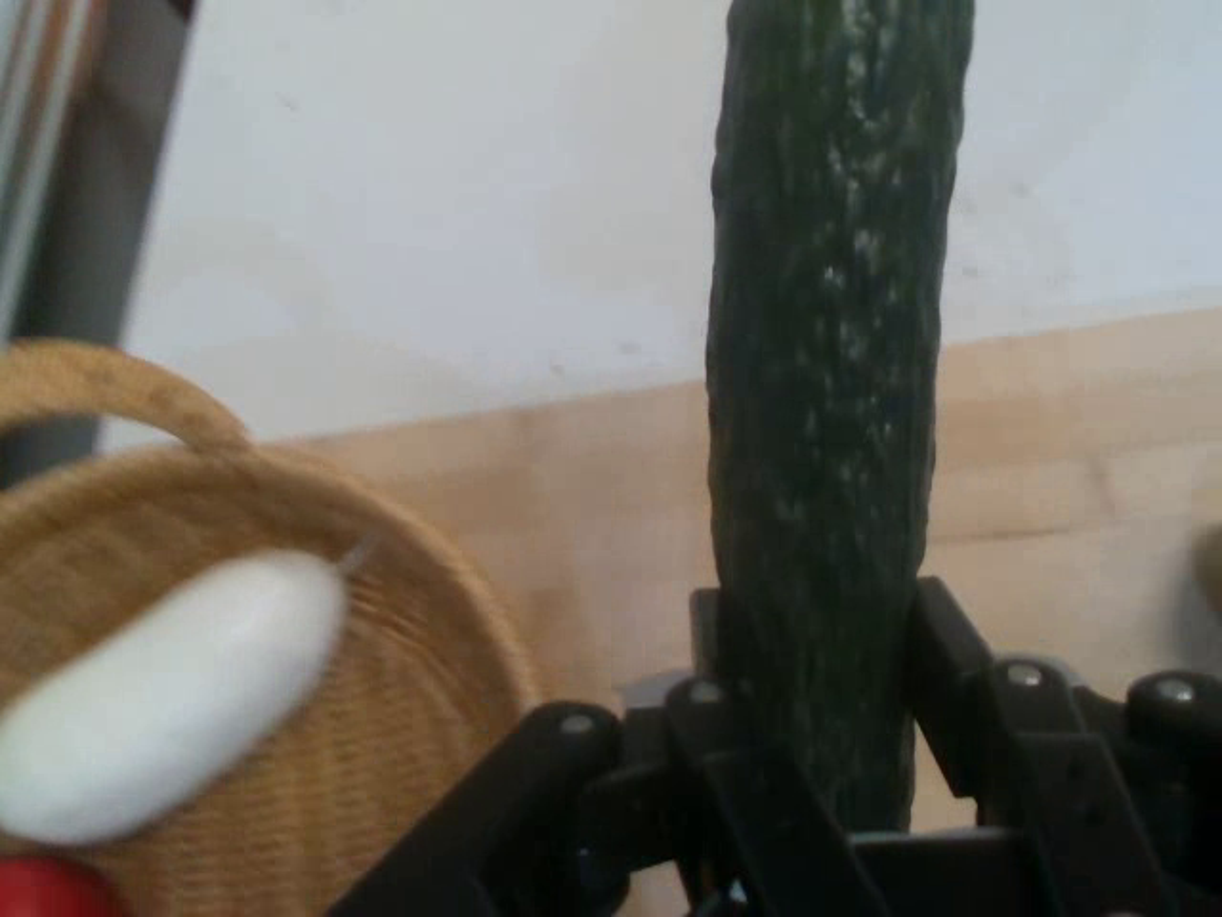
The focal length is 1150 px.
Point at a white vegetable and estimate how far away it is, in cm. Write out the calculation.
Location: (163, 698)
Opposite edges: (122, 629), (220, 772)
Apparent span = √((220 - 122)² + (772 - 629)²) = 173 px
Actual span ≈ 5.6 cm
Distance = focal length · actual span / apparent span = 1150 · 5.6 / 173 = 37.2 cm
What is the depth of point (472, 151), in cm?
47.5
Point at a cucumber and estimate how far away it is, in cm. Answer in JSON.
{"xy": [831, 383], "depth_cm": 15.2}
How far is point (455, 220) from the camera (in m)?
0.467
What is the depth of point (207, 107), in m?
0.509
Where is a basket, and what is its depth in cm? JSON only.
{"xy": [363, 765], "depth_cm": 39.3}
